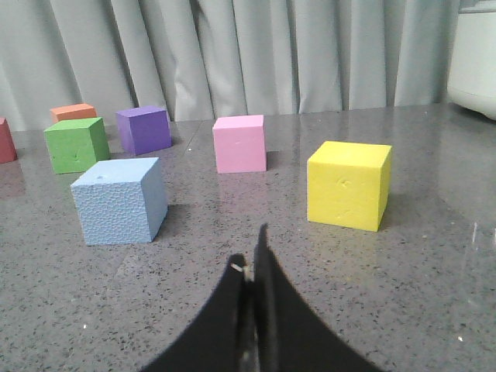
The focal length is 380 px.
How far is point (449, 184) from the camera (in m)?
0.406
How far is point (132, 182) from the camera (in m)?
0.319
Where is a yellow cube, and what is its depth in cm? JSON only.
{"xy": [349, 173], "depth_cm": 31.9}
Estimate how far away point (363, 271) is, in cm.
27.8
